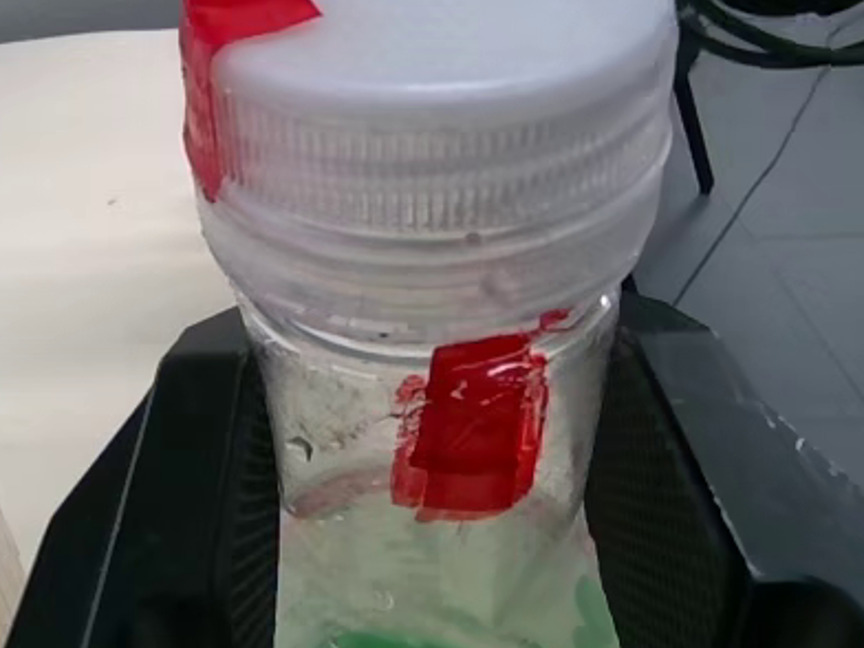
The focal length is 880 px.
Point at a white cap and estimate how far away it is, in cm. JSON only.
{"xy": [441, 148], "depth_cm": 5.6}
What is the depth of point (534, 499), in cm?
7.7
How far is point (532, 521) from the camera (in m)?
0.080
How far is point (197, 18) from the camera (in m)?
0.065
